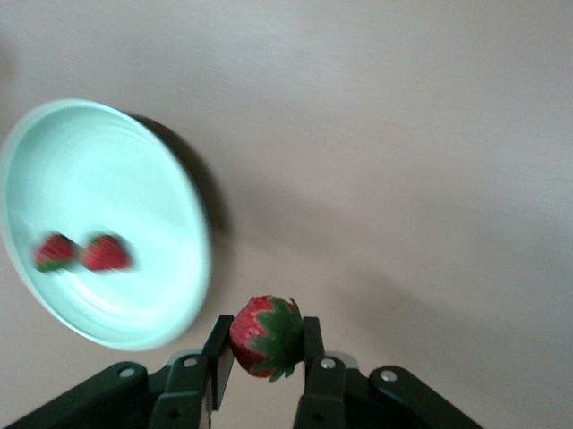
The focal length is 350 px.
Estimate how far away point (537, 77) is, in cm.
18.3
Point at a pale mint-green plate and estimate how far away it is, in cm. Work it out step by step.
Position in the image: (86, 172)
Edges: (101, 104), (109, 346)
Span in pixels = sqrt((109 - 101)**2 + (346 - 104)**2) = 242 px
Actual span ~ 19.6 cm
Distance from the camera = focal length * actual span / span in pixels = 350 * 19.6 / 242 = 28.3 cm
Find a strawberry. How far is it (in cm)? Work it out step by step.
Position in the image: (265, 331)
Edges: (266, 296), (266, 376)
Span in pixels = 376 - 296 = 80 px
Actual span ~ 3.1 cm
Distance from the camera = focal length * actual span / span in pixels = 350 * 3.1 / 80 = 13.6 cm
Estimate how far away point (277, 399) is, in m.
0.283
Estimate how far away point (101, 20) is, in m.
0.252
